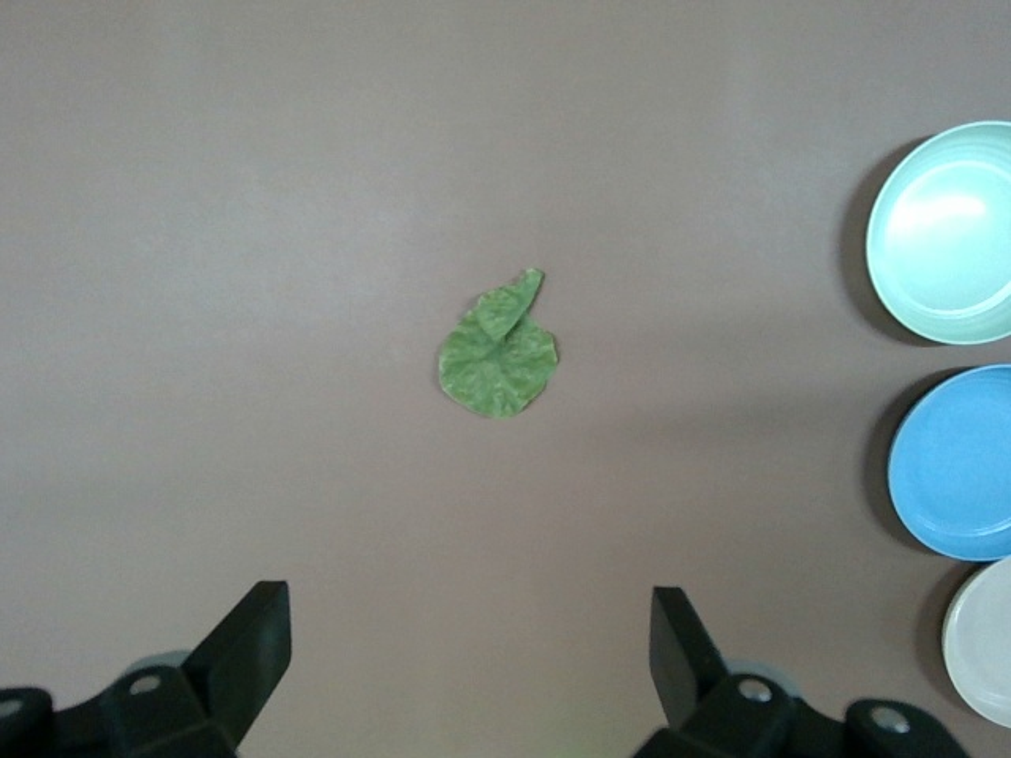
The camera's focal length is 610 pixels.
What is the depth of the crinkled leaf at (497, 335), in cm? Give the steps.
Physical span ≈ 9.8 cm
Edge pixels: (470, 312), (547, 378)
Apparent span = √((547 − 470)² + (378 − 312)²) = 101 px
Depth = focal length × physical span / apparent span = 610 × 9.8 / 101 = 59.2 cm
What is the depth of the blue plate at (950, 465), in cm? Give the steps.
Physical span ≈ 17.6 cm
Edge pixels: (949, 379), (949, 555)
Apparent span = 555 − 379 = 176 px
Depth = focal length × physical span / apparent span = 610 × 17.6 / 176 = 61.0 cm
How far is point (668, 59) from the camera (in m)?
0.561
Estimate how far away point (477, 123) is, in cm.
57.0
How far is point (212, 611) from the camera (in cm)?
64.3
